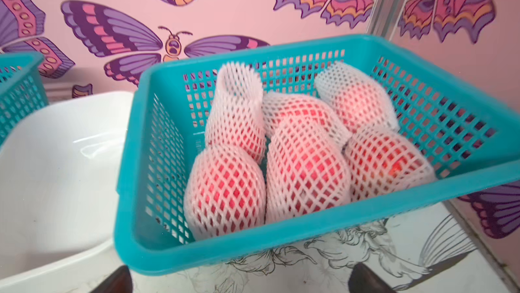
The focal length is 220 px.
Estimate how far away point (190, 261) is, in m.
0.13
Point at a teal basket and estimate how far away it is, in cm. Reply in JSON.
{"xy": [306, 235], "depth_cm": 13.5}
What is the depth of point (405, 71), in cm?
28.8
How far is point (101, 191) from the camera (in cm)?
29.2
